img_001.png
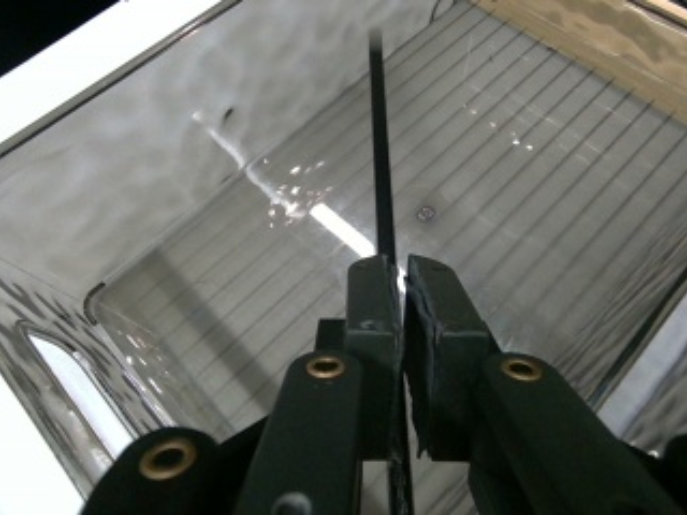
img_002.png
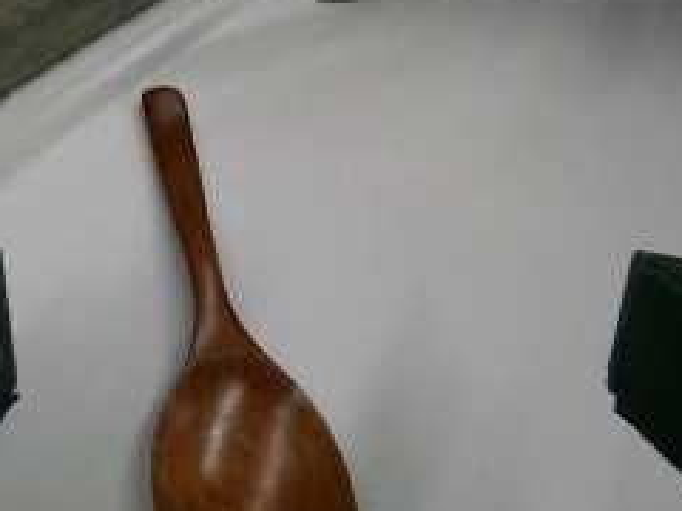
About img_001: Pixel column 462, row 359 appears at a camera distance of 7 cm.
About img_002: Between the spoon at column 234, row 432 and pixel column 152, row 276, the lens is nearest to the spoon at column 234, row 432.
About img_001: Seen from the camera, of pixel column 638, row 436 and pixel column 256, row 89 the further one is pixel column 256, row 89.
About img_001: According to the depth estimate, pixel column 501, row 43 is 23 cm from the camera.
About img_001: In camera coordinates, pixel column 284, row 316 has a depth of 18 cm.
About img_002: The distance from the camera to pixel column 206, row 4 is 28 cm.
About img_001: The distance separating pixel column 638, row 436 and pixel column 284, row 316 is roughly 13 cm.
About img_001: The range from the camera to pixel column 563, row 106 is 21 cm.
